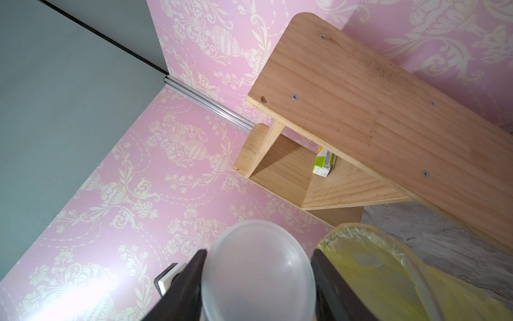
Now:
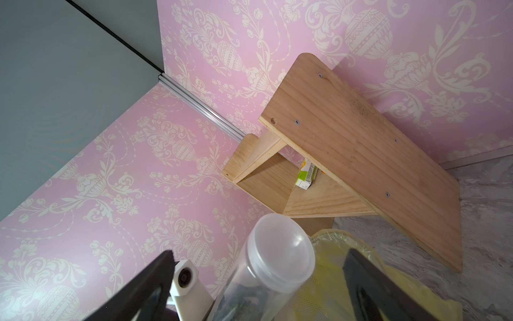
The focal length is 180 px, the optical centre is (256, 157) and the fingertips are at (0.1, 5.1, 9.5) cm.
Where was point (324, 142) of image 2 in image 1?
[333, 117]
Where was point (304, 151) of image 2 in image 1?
[307, 131]
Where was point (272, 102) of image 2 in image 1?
[262, 78]
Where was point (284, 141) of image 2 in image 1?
[281, 123]
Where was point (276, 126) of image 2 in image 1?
[268, 106]
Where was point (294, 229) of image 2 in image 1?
[278, 238]
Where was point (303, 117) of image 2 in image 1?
[303, 90]
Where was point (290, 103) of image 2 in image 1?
[284, 75]
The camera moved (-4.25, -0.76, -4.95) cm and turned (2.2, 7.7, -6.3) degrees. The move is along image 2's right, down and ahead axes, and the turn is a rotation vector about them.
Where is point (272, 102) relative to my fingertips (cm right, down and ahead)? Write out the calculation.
In image 1: (262, 78)
Lens distortion: small
With the camera's turn undone = (262, 78) rotated by (-2.2, -7.7, 6.3) degrees = (246, 86)
Disparity in x = 246 - 272 = -26 px
Pixels from centre = 246 - 256 = -10 px
Depth = (focal length · move right - pixels from centre · move ahead) / disparity = (180 · (-4.25) - (-10) · (-4.95)) / (-26) = (-765 - 49.5) / (-26) = -814.5 / (-26) = 31.3 cm
Right of the camera ≈ 2.8 cm
Down from the camera ≈ -8.9 cm
From the fingertips = (right, down, depth) - fingertips = (2.8, -8.9, 31.3) - (0.1, 5.1, 9.5) = (2.7, -14.0, 21.8) cm
Between the fingers? no
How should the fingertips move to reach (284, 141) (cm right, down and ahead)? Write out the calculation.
In image 1: (281, 123)
Lens distortion: small
With the camera's turn undone = (281, 123) rotated by (-2.2, -7.7, 6.3) degrees = (260, 132)
Disparity in x = 260 - 284 = -24 px
Pixels from centre = 260 - 256 = 4 px
Depth = (focal length · move right - pixels from centre · move ahead) / disparity = (180 · (-4.25) - 4 · (-4.95)) / (-24) = (-765 - (-19.8)) / (-24) = -745.2 / (-24) = 31.1 cm
Right of the camera ≈ 4.8 cm
Down from the camera ≈ -2.5 cm
From the fingertips = (right, down, depth) - fingertips = (4.8, -2.5, 31.1) - (0.1, 5.1, 9.5) = (4.7, -7.6, 21.6) cm
Between the fingers? no
